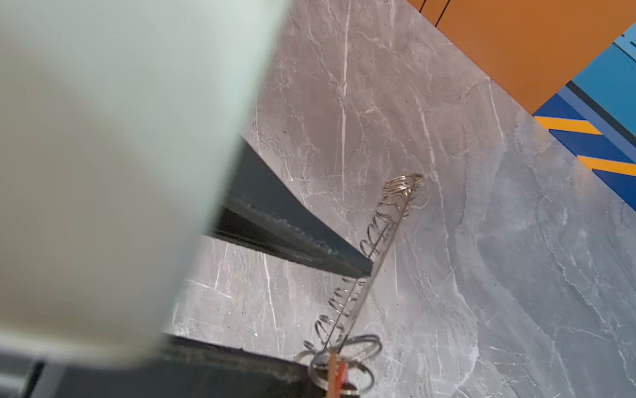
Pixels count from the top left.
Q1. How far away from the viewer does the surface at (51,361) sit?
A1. 0.066 m.

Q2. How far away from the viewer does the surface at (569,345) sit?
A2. 0.424 m.

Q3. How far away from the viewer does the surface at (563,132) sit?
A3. 0.518 m.

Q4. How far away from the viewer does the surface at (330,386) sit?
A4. 0.087 m.

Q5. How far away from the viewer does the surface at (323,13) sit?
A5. 0.553 m.

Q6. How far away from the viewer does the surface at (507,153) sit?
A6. 0.509 m.

